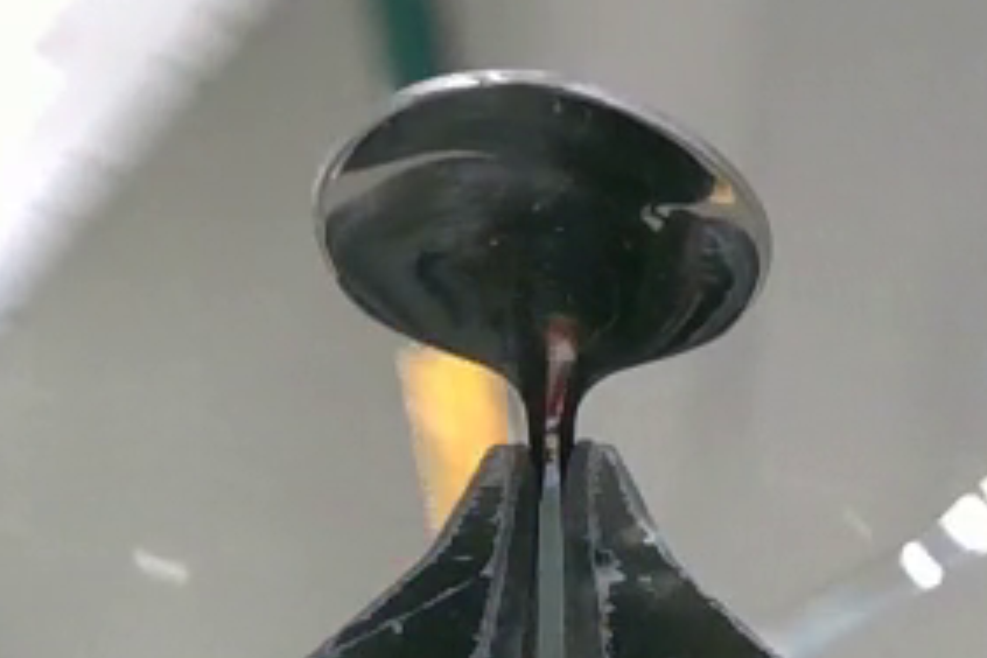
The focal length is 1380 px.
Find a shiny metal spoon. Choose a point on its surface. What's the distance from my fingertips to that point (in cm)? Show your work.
Where the fingertips would meet: pixel (556, 474), depth ≈ 14.9 cm
Shiny metal spoon: pixel (516, 222), depth ≈ 14.1 cm
Ahead = object depth - fingertip depth = 14.1 - 14.9 = -0.8 cm
Right of the fingertips ≈ -0.4 cm
Down from the fingertips ≈ -2.7 cm
Straight-line distance = sqrt(ahead^2 + right^2 + down^2) = sqrt((-0.8)^2 + (-0.4)^2 + (-2.7)^2) = 2.8 cm
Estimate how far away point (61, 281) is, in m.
0.331
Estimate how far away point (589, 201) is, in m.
0.141
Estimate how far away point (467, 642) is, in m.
0.092
